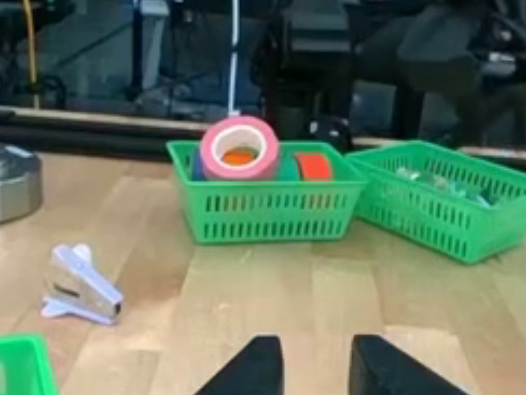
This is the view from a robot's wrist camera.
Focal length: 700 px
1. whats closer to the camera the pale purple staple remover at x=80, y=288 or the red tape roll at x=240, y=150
the pale purple staple remover
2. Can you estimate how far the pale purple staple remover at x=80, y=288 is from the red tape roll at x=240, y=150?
7.4 inches
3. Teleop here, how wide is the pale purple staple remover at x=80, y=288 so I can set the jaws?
1.7 inches
